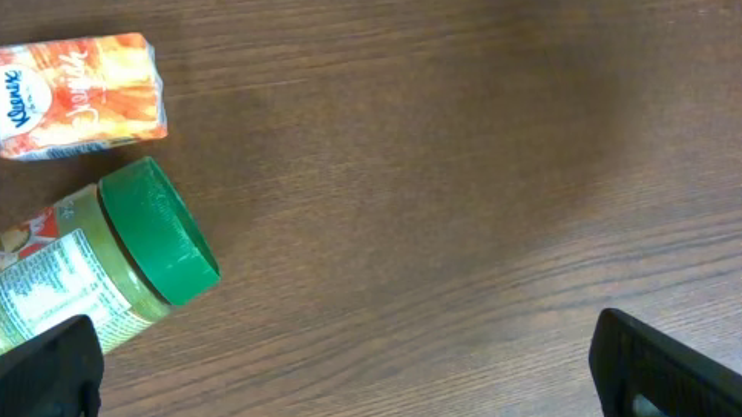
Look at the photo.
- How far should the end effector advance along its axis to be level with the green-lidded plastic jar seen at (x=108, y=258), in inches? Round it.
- Estimated 3 in.
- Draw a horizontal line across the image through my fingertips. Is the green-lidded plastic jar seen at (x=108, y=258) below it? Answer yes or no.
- No.
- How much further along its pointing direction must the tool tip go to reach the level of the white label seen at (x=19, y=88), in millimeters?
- About 155 mm along the axis.
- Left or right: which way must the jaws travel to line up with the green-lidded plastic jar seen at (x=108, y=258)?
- Left.
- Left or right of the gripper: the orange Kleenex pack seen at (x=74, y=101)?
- left
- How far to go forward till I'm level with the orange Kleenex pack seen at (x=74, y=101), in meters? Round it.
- Roughly 0.16 m.
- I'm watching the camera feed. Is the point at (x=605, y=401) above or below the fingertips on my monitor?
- The point at (x=605, y=401) appears below the fingertips in the picture.
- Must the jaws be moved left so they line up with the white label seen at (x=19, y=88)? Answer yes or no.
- Yes
